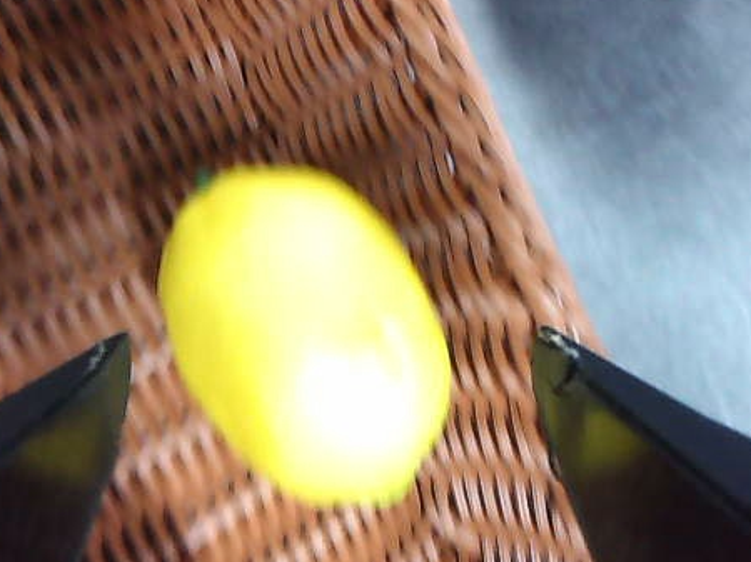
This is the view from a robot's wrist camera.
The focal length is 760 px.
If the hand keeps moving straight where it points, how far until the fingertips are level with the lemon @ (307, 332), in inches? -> 0.7 inches.
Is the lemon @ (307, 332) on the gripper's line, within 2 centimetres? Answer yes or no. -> Yes.
